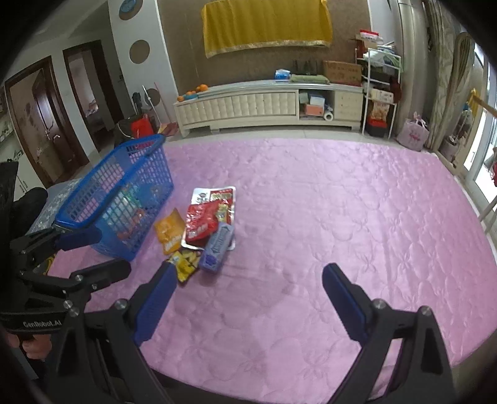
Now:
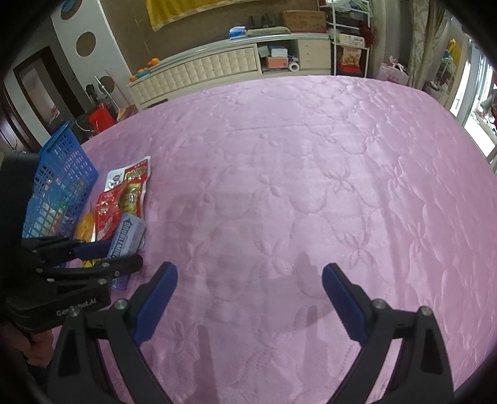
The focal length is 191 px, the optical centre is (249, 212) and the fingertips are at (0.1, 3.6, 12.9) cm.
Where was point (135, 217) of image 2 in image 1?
[231, 227]
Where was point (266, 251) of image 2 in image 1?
[318, 258]
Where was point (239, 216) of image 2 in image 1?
[303, 238]
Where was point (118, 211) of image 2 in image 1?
[212, 221]
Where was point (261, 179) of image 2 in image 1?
[315, 218]
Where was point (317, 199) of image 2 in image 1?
[347, 234]
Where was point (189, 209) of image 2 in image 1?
[270, 229]
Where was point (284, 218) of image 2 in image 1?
[329, 242]
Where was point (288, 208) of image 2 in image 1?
[331, 237]
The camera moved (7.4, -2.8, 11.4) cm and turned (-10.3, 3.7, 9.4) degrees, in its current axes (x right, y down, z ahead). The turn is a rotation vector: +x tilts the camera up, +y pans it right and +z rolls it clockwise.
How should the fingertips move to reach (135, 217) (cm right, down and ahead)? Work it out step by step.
In image 1: (231, 227)
Lens distortion: too large to triangulate
Depth by eye ~ 17.6 cm
Right of the camera ~ -12.0 cm
Down from the camera ~ 0.6 cm
Offset = (right, down, depth) - fingertips = (-12.0, 0.6, 17.6) - (0.1, 3.6, 12.9) = (-12.1, -3.0, 4.7) cm
Between the fingers? no
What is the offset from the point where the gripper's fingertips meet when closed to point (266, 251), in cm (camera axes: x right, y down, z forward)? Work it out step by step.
In image 1: (318, 258)
Lens distortion: too large to triangulate
Depth by eye ~ 15.5 cm
Right of the camera = (x - centre x) * depth / focal length = (266 - 249) * 15.5 / 191 = 1.4 cm
Down from the camera = (y - centre y) * depth / focal length = (251 - 212) * 15.5 / 191 = 3.2 cm
Offset = (right, down, depth) - fingertips = (1.4, 3.2, 15.5) - (0.1, 3.6, 12.9) = (1.3, -0.4, 2.6) cm
Between the fingers? no
